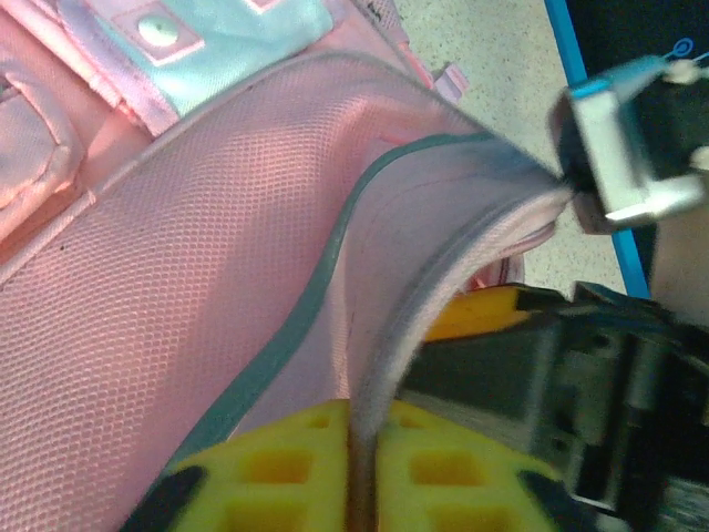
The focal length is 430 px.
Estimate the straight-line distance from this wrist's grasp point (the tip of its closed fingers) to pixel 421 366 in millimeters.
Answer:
20

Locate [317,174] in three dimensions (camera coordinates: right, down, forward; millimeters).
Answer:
(-15, -36, 169)

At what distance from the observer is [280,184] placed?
0.162 meters

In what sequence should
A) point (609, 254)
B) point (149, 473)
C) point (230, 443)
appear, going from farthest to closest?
1. point (609, 254)
2. point (149, 473)
3. point (230, 443)

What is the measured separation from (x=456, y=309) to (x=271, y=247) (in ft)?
0.226

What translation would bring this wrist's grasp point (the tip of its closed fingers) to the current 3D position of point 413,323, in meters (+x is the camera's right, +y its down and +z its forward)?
(0.010, -0.024, -0.014)

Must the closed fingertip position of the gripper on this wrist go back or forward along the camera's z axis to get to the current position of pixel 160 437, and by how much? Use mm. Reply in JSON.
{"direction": "forward", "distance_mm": 35}

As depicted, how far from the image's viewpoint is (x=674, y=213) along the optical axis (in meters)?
0.101

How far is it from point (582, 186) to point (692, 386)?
0.173ft

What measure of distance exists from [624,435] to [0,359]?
0.534ft

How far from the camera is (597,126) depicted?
0.332 ft

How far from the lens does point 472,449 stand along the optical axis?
0.069 m

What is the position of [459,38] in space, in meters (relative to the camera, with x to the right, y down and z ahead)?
(0.097, -0.210, 0.395)

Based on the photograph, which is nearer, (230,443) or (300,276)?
(230,443)

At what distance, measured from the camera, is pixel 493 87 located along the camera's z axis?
0.410 metres

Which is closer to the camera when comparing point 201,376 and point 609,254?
point 201,376

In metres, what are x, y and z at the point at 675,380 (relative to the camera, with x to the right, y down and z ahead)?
(0.073, 0.026, 0.097)

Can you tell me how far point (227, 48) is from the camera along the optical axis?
180mm

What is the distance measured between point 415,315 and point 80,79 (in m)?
0.156

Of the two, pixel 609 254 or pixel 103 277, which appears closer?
pixel 103 277

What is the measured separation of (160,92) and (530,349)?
0.503 ft

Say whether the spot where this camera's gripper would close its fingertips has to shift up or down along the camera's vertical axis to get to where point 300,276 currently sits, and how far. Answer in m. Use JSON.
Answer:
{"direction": "up", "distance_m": 0.030}

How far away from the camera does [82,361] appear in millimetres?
126

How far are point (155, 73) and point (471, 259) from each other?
0.468 feet

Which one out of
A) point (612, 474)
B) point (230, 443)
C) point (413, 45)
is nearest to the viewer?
point (230, 443)

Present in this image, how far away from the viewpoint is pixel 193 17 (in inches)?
6.97

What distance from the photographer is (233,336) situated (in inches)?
5.68
